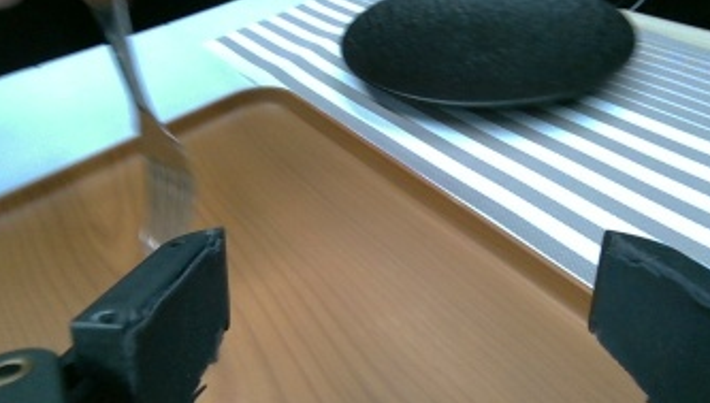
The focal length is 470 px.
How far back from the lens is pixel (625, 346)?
Approximately 3.3 in.

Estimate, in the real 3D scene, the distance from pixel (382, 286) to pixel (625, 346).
Roughly 5.2 in in a straight line.

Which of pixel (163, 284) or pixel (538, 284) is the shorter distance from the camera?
Pixel (163, 284) is the nearer one.

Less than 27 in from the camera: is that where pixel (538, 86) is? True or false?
true

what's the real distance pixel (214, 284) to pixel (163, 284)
0.6 in

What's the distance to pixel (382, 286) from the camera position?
I'd estimate 8.2 in.

